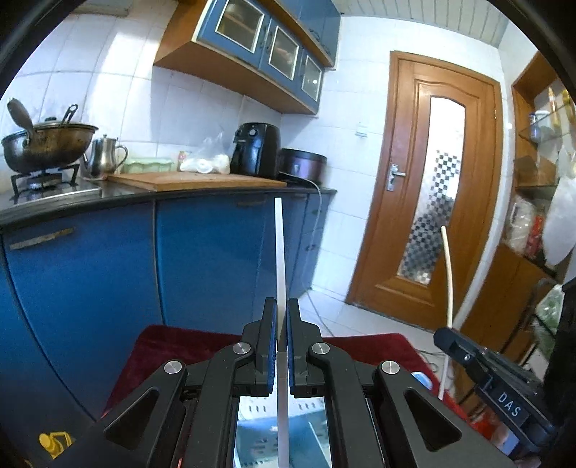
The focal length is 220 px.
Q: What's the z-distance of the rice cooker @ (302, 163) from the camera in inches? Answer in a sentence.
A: It's 50 inches away.
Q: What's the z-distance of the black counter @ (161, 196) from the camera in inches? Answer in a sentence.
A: It's 17 inches away.
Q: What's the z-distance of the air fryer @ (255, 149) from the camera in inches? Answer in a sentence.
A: It's 38 inches away.
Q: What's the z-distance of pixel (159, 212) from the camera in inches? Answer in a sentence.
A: It's 18 inches away.
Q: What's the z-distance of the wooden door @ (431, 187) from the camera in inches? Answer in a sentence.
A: It's 45 inches away.
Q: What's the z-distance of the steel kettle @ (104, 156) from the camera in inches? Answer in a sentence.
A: It's 21 inches away.
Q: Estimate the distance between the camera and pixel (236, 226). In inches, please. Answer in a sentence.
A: It's about 29 inches away.
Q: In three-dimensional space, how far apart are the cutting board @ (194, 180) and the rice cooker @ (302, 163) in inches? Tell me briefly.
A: Somewhere around 34 inches.
